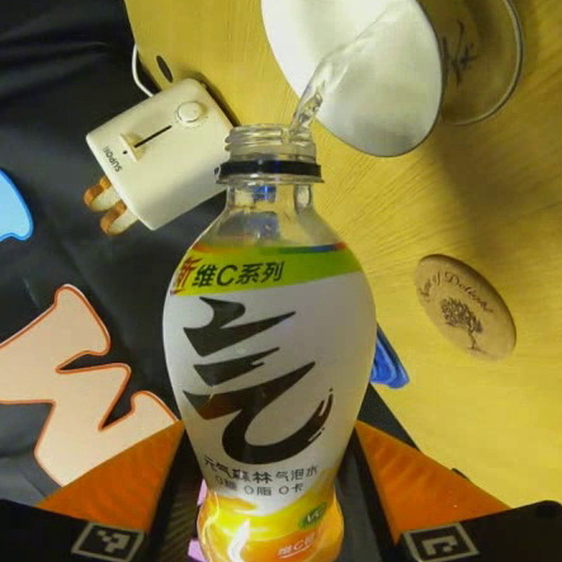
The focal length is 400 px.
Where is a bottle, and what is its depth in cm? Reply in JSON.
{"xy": [270, 303], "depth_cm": 8.9}
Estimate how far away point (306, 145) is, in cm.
10.7
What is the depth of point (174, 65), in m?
0.535
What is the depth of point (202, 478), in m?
0.114
